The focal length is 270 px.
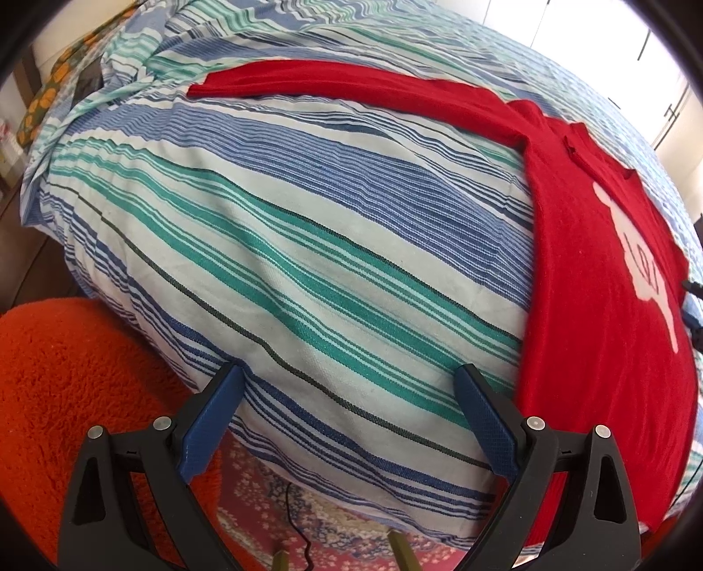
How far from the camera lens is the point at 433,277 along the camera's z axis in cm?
11.3

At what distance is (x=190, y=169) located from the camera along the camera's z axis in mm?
128

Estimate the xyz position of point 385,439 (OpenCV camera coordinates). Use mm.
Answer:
(14, 56, 90)

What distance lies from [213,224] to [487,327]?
0.435 feet

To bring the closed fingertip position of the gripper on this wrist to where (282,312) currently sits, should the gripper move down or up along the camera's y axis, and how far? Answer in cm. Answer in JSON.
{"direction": "up", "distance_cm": 2.6}

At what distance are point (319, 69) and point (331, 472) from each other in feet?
1.033

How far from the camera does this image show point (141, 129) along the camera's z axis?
0.157 meters

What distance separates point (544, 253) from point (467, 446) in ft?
0.343

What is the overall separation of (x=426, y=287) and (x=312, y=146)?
4.12 inches

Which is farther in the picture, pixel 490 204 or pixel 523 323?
pixel 490 204

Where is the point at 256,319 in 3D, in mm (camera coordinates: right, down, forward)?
(-35, 11, 99)

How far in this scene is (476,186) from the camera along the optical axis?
0.482 ft

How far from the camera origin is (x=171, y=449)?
0.055 meters

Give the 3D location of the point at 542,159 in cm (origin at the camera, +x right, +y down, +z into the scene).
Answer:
(17.0, -11.5, 17.1)

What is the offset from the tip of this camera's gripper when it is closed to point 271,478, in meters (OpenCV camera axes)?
(-0.159, 0.354, 0.316)

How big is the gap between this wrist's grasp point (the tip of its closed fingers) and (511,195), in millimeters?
145

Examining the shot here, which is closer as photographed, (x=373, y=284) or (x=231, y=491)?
(x=373, y=284)

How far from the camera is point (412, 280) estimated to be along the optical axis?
0.366 ft

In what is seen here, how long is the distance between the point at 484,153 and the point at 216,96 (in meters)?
0.245

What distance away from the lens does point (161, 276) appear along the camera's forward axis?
0.332 ft

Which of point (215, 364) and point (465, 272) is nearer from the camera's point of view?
point (215, 364)

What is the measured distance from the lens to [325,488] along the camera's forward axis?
9.6cm

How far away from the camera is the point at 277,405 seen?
0.307ft

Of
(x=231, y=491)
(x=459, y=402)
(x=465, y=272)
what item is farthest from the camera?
(x=231, y=491)

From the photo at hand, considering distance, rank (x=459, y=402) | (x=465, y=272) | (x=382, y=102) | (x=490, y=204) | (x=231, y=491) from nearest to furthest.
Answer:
(x=459, y=402)
(x=465, y=272)
(x=490, y=204)
(x=382, y=102)
(x=231, y=491)

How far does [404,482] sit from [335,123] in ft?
0.673

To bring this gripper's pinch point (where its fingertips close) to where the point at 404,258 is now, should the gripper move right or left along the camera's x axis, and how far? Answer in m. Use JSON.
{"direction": "right", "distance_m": 0.024}
